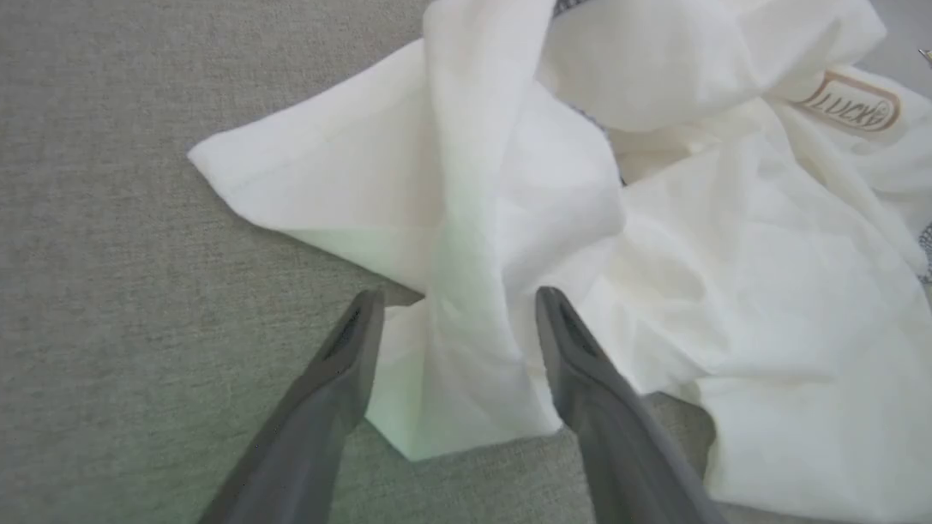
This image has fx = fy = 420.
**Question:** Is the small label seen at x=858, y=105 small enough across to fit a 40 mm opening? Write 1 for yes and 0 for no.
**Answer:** 1

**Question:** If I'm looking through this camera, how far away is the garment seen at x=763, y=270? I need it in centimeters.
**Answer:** Roughly 14.0 cm

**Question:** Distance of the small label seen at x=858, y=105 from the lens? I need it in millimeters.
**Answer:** Roughly 154 mm

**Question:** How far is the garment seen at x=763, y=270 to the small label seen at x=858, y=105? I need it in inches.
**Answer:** Roughly 3.3 in

